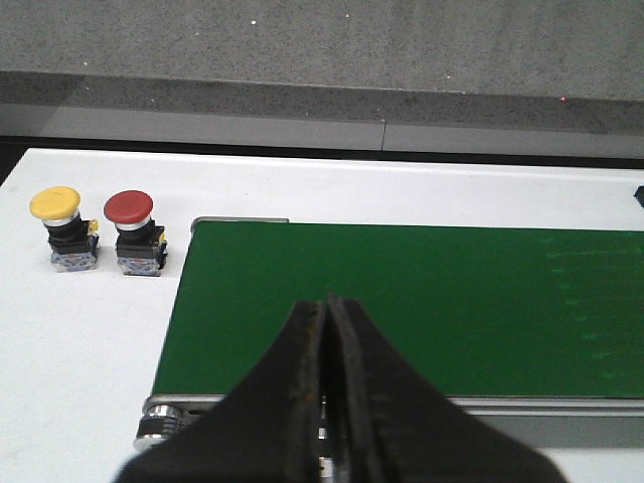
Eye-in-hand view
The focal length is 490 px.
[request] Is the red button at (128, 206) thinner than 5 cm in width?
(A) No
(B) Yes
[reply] (B)
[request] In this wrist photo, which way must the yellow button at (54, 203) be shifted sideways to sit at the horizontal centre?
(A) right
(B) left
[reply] (A)
